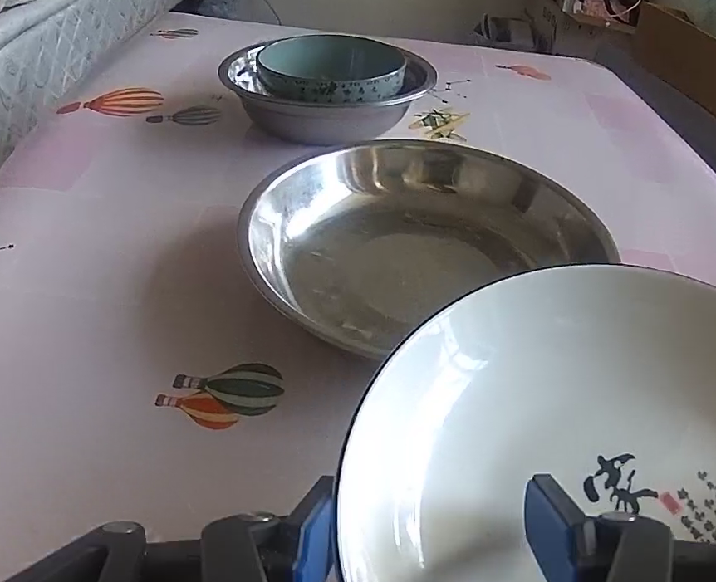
Question: Looking at this photo, would you say the pink table @ (x=41, y=310) is nearer to the camera than the smaller steel bowl @ (x=326, y=114)?
Answer: yes

Question: Determine whether the white plate @ (x=621, y=391) or the teal bowl @ (x=331, y=65) is closer to the camera.
Answer: the white plate

Question: Determine whether the point at (x=567, y=302) is positioned farther from the camera than the wide steel basin @ (x=423, y=240).
Answer: no

Question: Which has the lower depth value, the point at (x=276, y=151) or the point at (x=29, y=329)?
Answer: the point at (x=29, y=329)

Question: What depth would a depth sensor at the camera report for the point at (x=217, y=581)?
Answer: 3.1 inches

Question: How far away does the point at (x=478, y=160) sit from the point where this was shot?
Answer: 14.8 inches

Question: Where along the depth axis is the point at (x=111, y=178), counting from the camera?
Answer: 16.0 inches

Question: Let me know the depth of the point at (x=669, y=22).
Answer: 35.6 inches

